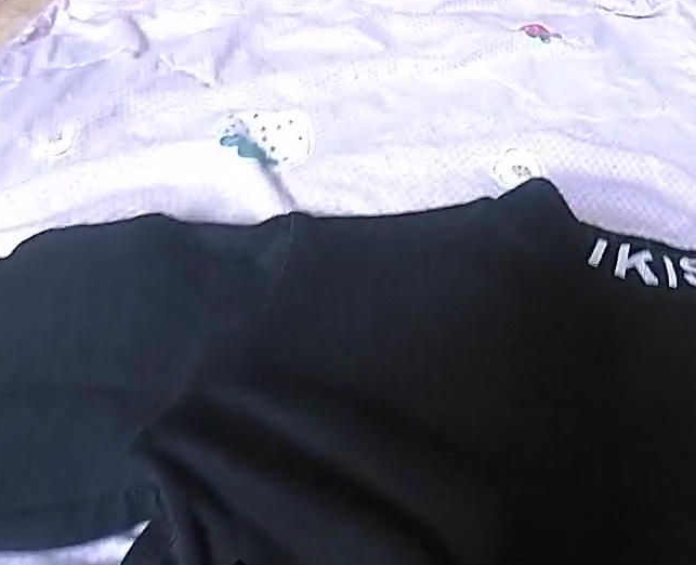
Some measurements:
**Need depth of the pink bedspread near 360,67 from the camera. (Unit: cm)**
The range from the camera to the pink bedspread near 360,67 is 46.5 centimeters.

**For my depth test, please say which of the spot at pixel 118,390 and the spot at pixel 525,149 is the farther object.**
From the camera's viewpoint, the farther of the spot at pixel 118,390 and the spot at pixel 525,149 is the spot at pixel 525,149.

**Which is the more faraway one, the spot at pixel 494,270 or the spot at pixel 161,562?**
Of the spot at pixel 494,270 and the spot at pixel 161,562, the camera is farther from the spot at pixel 494,270.

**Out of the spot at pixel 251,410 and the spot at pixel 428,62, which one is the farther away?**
When the spot at pixel 251,410 and the spot at pixel 428,62 are compared by camera distance, the farther is the spot at pixel 428,62.

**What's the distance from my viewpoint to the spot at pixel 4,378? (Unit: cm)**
From the lens, the spot at pixel 4,378 is about 24.7 centimeters away.

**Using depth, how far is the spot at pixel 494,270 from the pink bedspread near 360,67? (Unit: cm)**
Measured point to point, the spot at pixel 494,270 and the pink bedspread near 360,67 are 23.1 centimeters apart.

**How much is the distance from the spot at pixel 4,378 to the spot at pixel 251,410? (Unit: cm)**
The distance separating the spot at pixel 4,378 and the spot at pixel 251,410 is roughly 11.0 centimeters.

